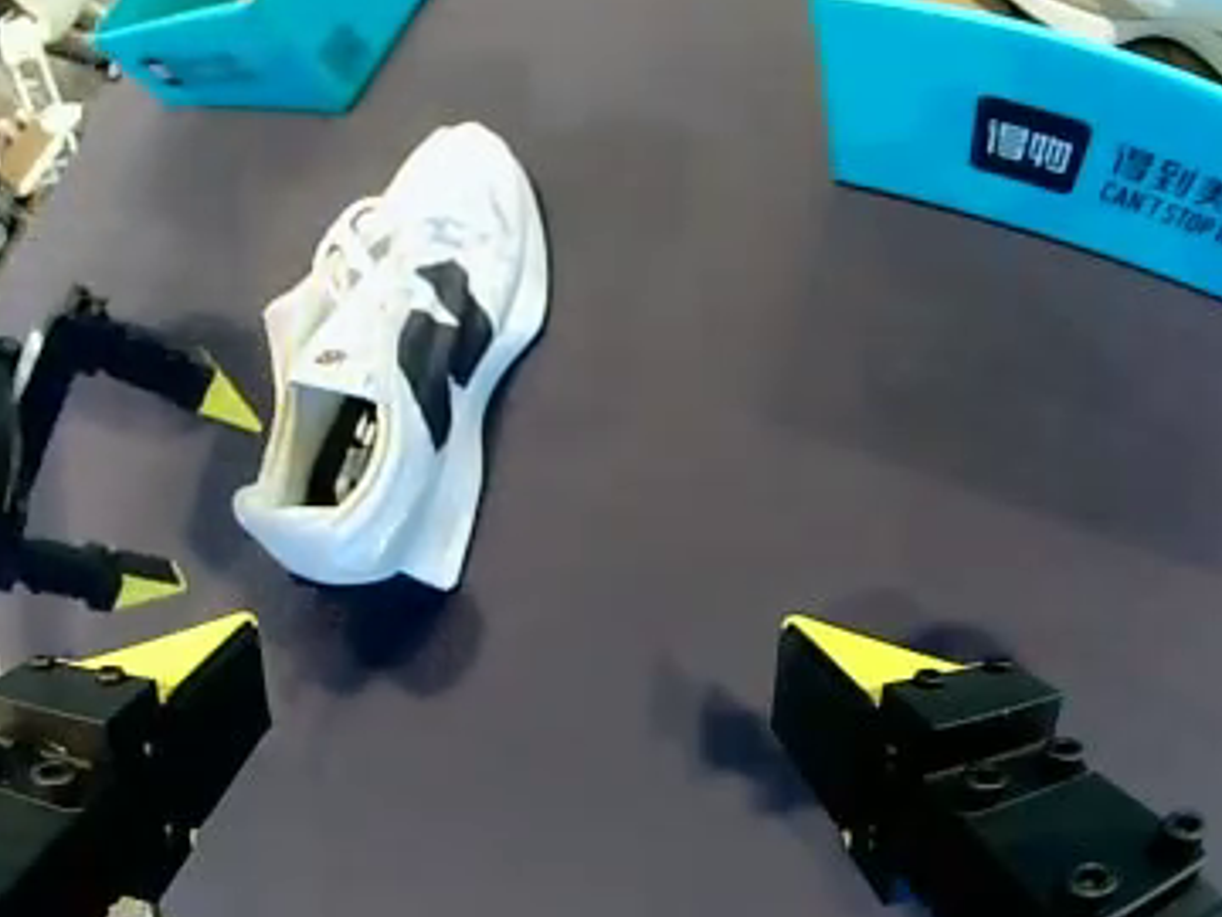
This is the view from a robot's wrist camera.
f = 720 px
- I'd like to know the width of the white shoe located at (392,351). (Unit: centimeters) Format: JSON
- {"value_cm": 13.9}
